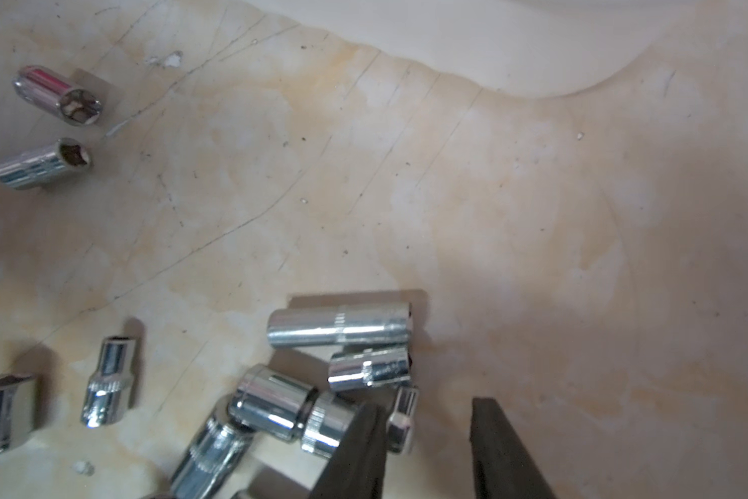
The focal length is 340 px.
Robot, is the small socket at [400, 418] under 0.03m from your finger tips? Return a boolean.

true

